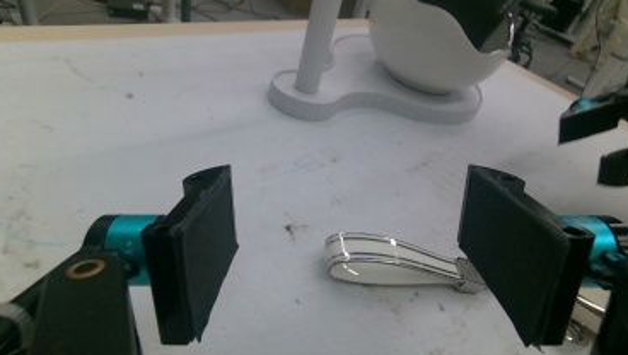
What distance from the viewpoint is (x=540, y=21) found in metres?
3.654

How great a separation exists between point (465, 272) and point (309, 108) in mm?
163

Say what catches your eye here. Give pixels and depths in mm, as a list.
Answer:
- keychain [398, 261]: 187 mm

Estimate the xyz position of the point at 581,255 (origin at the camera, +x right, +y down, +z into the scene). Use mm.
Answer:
(50, 15, 69)

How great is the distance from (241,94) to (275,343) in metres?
0.205

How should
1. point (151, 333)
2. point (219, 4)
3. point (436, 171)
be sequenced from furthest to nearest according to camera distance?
point (219, 4) → point (436, 171) → point (151, 333)

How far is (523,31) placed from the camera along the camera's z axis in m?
3.021

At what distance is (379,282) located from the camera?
18.6 cm

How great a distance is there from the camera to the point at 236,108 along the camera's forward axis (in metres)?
0.283

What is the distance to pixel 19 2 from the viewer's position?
1.386m

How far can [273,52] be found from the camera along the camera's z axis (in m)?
0.380

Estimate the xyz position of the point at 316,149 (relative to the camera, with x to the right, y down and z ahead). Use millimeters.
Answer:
(2, -20, 267)

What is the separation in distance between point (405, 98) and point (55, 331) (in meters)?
0.323

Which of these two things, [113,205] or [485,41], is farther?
[485,41]

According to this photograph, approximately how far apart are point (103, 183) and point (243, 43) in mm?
233

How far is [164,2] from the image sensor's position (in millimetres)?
1801

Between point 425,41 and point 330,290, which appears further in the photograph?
point 425,41

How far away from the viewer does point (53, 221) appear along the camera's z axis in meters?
0.171
